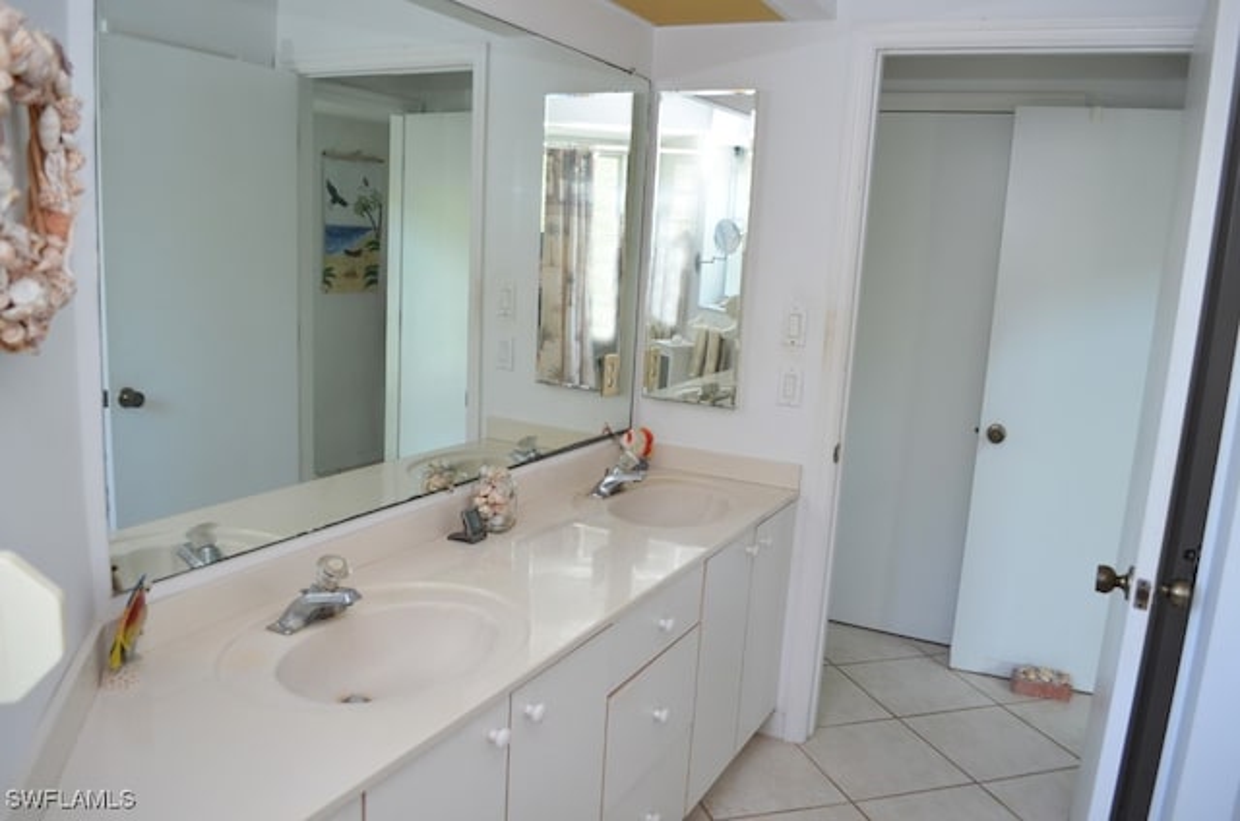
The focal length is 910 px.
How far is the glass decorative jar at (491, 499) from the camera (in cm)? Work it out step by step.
Opposite edges: (494, 465), (494, 533)
Physical size ~ 15.5 cm
Size in the image = 533 - 465 = 68 px
Distance from the camera = focal length * physical size / size in the image = 910 * 15.5 / 68 = 207.4 cm
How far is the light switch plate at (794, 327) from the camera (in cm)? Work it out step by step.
Opposite edges: (796, 306), (793, 347)
Physical size ~ 12.1 cm
Size in the image = sqrt((796 - 793)**2 + (347 - 306)**2) = 41 px
Distance from the camera = focal length * physical size / size in the image = 910 * 12.1 / 41 = 268.6 cm
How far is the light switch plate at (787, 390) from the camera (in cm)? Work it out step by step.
Opposite edges: (791, 368), (788, 407)
Physical size ~ 11.5 cm
Size in the image = sqrt((791 - 788)**2 + (407 - 368)**2) = 39 px
Distance from the camera = focal length * physical size / size in the image = 910 * 11.5 / 39 = 268.3 cm
